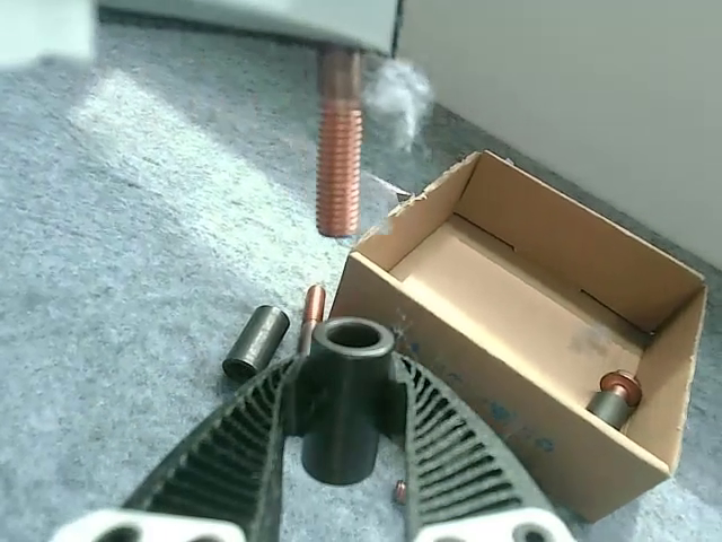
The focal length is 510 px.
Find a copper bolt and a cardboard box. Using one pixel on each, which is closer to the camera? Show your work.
Copper bolt: pixel (340, 64), depth ≈ 11.8 cm
Cardboard box: pixel (512, 288), depth ≈ 31.8 cm
Depths: 11.8 < 31.8
Answer: copper bolt
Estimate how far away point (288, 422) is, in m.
0.107
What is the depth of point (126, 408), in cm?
20.2
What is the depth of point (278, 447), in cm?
9.4
